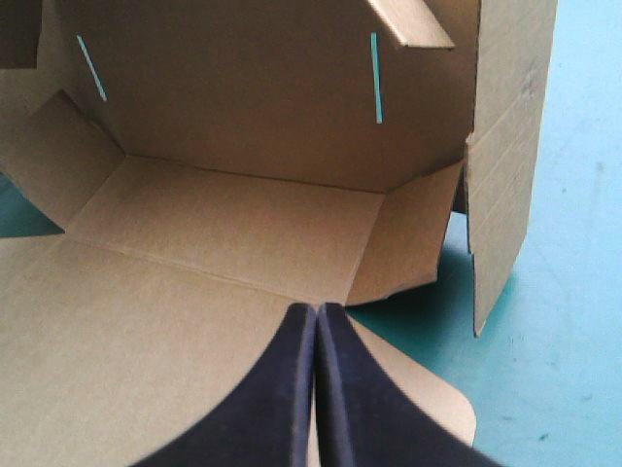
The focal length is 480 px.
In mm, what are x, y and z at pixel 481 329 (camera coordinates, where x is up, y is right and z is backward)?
(-72, 104, -292)

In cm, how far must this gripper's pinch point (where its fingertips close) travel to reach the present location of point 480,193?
13.2

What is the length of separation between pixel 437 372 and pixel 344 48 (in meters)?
0.196

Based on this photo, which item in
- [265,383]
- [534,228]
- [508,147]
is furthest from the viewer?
[534,228]

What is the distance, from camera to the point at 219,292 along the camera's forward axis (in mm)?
348

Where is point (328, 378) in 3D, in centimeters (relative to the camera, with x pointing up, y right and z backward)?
(-3.1, 0.3, -8.8)

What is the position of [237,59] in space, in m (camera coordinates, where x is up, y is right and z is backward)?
(0.100, -0.048, -0.318)

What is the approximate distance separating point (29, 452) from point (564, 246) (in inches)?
14.24

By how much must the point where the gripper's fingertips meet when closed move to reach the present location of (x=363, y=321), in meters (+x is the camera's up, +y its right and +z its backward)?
(-0.040, 0.034, -0.190)

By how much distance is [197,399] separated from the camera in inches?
11.76

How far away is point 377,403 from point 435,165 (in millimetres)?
256

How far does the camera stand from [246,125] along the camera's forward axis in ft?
1.190

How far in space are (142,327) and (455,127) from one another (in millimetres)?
249

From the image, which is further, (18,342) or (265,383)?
(18,342)

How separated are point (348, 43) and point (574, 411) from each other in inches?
9.16

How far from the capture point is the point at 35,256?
41.1 centimetres

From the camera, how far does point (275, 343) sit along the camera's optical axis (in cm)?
9.6

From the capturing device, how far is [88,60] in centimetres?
38.0

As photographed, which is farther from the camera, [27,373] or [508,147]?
[27,373]

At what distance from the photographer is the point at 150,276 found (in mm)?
371

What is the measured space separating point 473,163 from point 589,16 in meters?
0.406

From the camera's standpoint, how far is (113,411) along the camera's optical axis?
11.96 inches

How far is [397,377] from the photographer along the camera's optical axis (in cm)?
28.4

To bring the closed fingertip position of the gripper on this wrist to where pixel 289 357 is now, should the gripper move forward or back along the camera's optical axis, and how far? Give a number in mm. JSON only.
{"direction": "back", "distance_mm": 32}

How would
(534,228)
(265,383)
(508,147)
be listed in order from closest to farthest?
(265,383) < (508,147) < (534,228)

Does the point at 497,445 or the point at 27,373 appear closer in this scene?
the point at 497,445

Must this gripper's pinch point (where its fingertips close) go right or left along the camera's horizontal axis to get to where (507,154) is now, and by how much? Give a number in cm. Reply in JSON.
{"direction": "right", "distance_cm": 9.7}
